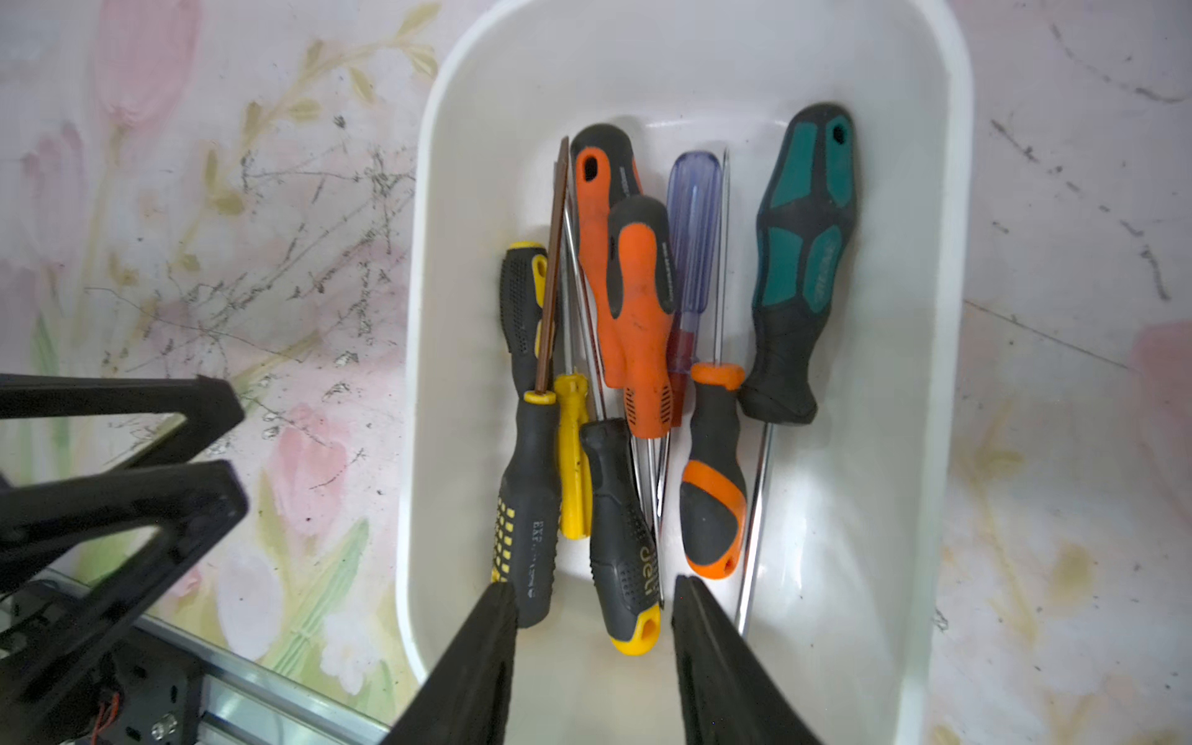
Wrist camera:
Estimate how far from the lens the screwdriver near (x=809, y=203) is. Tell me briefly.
Along the camera's viewing axis, the screwdriver near (x=809, y=203) is 14.5 cm out.
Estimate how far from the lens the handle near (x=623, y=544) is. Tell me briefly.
Along the camera's viewing axis, the handle near (x=623, y=544) is 16.6 cm out.
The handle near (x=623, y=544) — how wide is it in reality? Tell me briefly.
The real width of the handle near (x=623, y=544) is roughly 2.4 cm.
